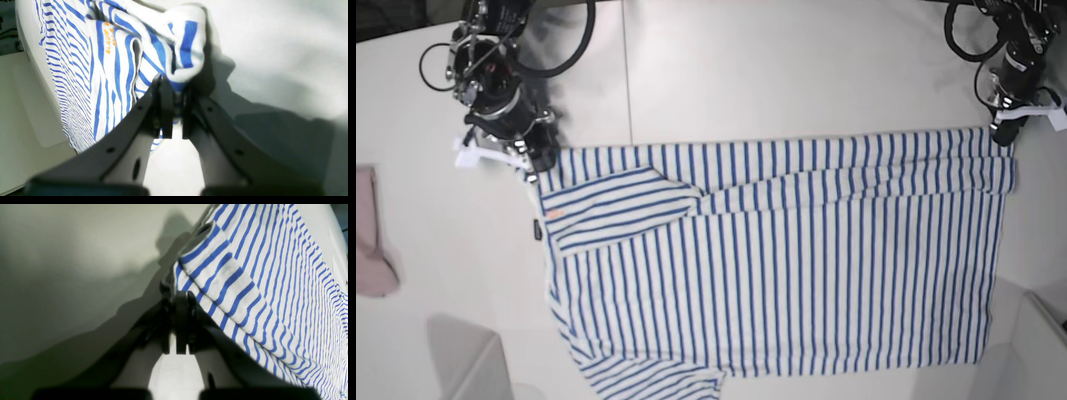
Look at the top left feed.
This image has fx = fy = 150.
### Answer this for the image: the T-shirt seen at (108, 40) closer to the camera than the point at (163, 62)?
no

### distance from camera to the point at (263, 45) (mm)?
86

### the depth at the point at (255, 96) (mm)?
97

